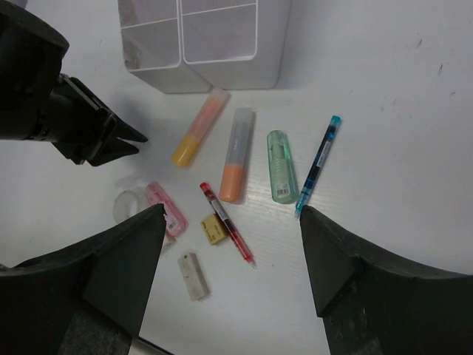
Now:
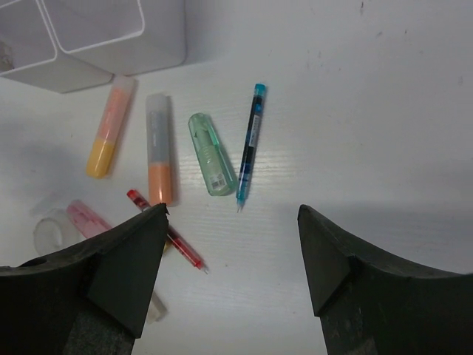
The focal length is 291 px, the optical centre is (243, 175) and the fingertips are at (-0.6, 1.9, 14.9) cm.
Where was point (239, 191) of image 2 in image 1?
[299, 202]
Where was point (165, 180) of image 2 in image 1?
[236, 180]
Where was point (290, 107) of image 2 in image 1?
[359, 140]
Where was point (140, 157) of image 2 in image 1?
[219, 157]
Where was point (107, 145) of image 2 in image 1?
[194, 141]
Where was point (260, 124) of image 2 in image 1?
[330, 149]
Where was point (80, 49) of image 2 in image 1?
[199, 62]
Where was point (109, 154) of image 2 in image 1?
[192, 149]
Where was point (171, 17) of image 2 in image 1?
[274, 49]
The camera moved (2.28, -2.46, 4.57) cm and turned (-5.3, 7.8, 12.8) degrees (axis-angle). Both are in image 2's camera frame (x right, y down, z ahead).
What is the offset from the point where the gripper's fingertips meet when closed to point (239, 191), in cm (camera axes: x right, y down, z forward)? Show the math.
In image 1: (299, 202)
Lens distortion: small
Without the rotation = (299, 202) rotated by (5.3, -7.8, -12.8) degrees = (260, 167)
Parallax in y = 167 − 191 = -24 px
Pixels from centre = 167 − 175 = -8 px
Depth = (focal length × move down − pixels from centre × move ahead) ÷ parallax = (291 × (-2.46) − (-8) × 4.57) ÷ (-24) = (-715.86 − (-36.56)) ÷ (-24) = -679.3 ÷ (-24) = 28.3 cm
Right of the camera = (x − centre x) × depth ÷ focal length = (239 − 243) × 28.3 ÷ 291 = -0.4 cm
Down from the camera = (y − centre y) × depth ÷ focal length = (191 − 175) × 28.3 ÷ 291 = 1.6 cm
From the fingertips = (right, down, depth) − fingertips = (-0.4, 1.6, 28.3) − (-0.6, 1.9, 14.9) = (0.2, -0.3, 13.4) cm
Is that point where the fingertips would close? no
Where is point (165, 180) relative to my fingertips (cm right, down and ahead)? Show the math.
In image 1: (236, 180)
Lens distortion: small
Without the rotation = (236, 180) rotated by (5.3, -7.8, -12.8) degrees = (195, 159)
Parallax in x = 195 − 165 = 30 px
Pixels from centre = 195 − 243 = -48 px
Depth = (focal length × move right − pixels from centre × move ahead) ÷ parallax = (291 × 2.28 − (-48) × 4.57) ÷ 30 = (663.48 − (-219.36)) ÷ 30 = 882.84 ÷ 30 = 29.4 cm
Right of the camera = (x − centre x) × depth ÷ focal length = (165 − 243) × 29.4 ÷ 291 = -7.9 cm
Down from the camera = (y − centre y) × depth ÷ focal length = (180 − 175) × 29.4 ÷ 291 = 0.5 cm
From the fingertips = (right, down, depth) − fingertips = (-7.9, 0.5, 29.4) − (-0.6, 1.9, 14.9) = (-7.3, -1.4, 14.5) cm
Is that point where the fingertips would close? no
